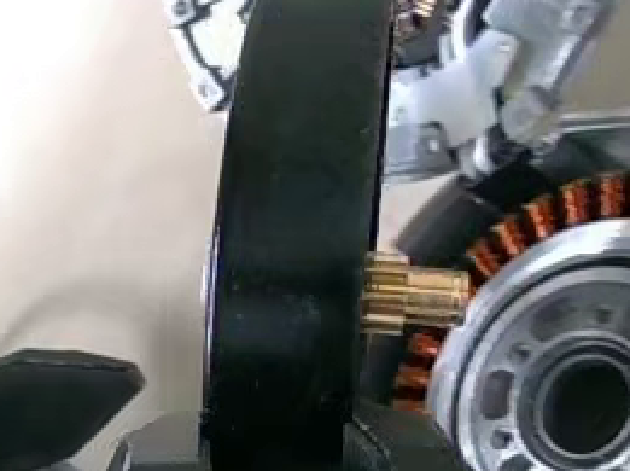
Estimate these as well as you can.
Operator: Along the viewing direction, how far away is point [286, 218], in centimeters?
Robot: 8.9 centimeters
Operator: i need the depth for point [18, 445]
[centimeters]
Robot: 22.1 centimeters
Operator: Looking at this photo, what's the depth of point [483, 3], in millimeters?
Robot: 171 millimeters
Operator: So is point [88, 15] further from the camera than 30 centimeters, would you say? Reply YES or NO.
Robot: YES
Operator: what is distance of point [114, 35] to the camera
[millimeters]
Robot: 371 millimeters
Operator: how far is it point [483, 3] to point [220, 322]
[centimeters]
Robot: 10.2 centimeters
